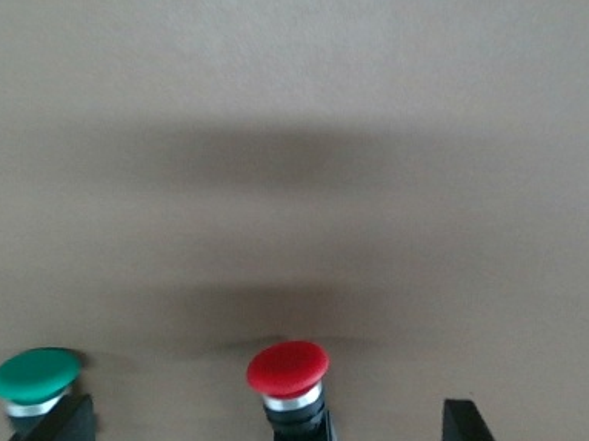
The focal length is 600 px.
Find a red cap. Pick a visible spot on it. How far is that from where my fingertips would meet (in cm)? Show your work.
Where the fingertips would meet: at (273, 414), depth ≈ 16.4 cm
Red cap: at (286, 371), depth ≈ 27.3 cm
Forward = object depth - fingertip depth = 27.3 - 16.4 = 10.9 cm
Right of the fingertips ≈ -0.1 cm
Down from the fingertips ≈ 2.0 cm
Total distance = √(forward² + right² + down²) = √(10.9² + (-0.1)² + 2.0²) = 11.1 cm
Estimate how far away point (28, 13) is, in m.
0.267
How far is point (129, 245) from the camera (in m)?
0.290
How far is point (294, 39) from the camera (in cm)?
27.2
